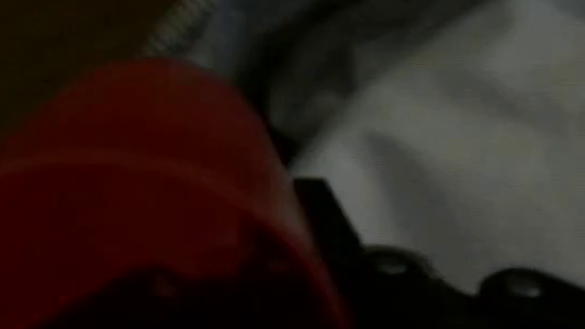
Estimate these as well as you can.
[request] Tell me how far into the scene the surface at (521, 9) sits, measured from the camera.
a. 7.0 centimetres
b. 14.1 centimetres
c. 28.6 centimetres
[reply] c
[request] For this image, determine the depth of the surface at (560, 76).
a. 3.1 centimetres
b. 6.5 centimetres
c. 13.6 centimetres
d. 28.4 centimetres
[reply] d
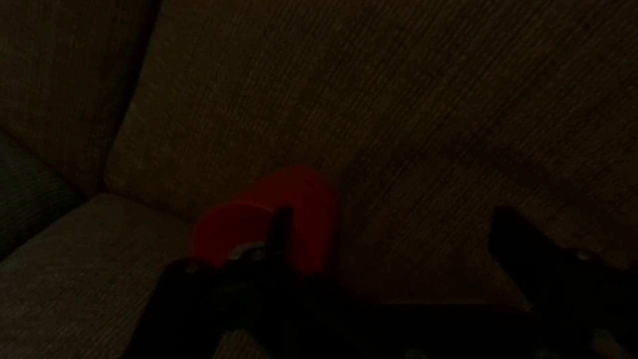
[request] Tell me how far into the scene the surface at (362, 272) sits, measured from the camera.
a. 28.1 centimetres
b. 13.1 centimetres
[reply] a
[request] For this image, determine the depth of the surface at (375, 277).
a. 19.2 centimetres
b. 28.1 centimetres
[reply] b
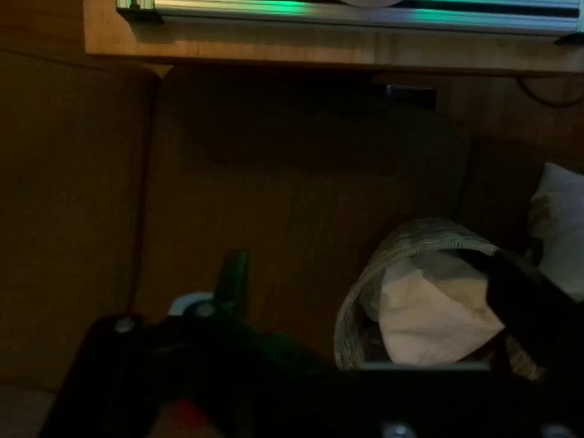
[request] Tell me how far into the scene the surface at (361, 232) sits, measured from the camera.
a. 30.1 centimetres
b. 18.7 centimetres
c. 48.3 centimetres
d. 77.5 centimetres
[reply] d
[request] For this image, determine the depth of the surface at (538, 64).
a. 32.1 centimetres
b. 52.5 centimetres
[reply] b
